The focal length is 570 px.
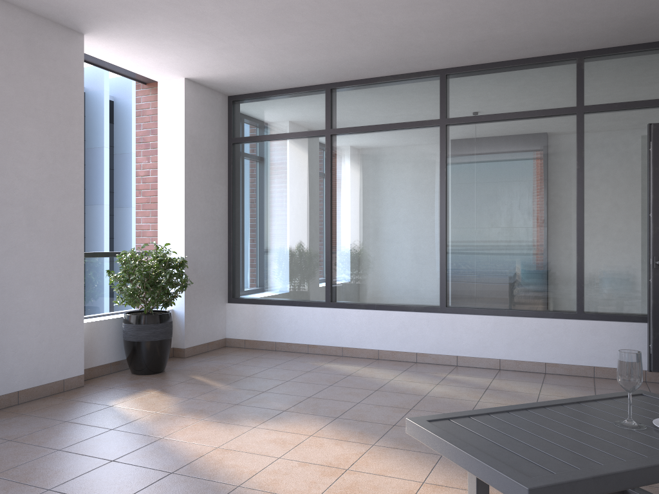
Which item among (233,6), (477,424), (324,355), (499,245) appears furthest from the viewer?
(324,355)

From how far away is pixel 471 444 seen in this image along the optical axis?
1.97 m

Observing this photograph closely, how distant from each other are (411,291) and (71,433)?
337 centimetres

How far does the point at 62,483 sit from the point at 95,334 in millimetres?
2390

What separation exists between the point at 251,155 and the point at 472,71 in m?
2.56

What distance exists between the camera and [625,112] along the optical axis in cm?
497

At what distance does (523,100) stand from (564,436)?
3.97 metres

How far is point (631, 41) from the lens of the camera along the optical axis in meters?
4.86

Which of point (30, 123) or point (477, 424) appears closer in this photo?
point (477, 424)

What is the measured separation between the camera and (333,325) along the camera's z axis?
238 inches

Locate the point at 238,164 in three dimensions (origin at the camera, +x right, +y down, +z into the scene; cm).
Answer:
(-105, -95, 659)

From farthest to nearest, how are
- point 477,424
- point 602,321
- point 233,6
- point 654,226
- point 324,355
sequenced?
1. point 324,355
2. point 602,321
3. point 654,226
4. point 233,6
5. point 477,424

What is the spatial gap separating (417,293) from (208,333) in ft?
7.66

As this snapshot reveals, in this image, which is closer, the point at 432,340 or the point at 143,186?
the point at 432,340

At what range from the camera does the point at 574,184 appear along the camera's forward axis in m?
5.14

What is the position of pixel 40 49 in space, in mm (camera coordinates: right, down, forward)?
(-2193, -1500, 4327)

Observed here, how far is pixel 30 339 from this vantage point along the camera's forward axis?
4.25 meters

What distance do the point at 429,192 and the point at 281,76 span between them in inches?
75.9

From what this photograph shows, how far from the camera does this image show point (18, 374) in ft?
13.7

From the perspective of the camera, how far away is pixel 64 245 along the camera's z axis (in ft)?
14.8

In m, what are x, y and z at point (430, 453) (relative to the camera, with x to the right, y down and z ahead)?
(0.56, 1.15, 3.18)

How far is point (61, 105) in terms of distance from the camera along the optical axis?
4505 mm

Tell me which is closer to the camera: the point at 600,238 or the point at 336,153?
the point at 600,238
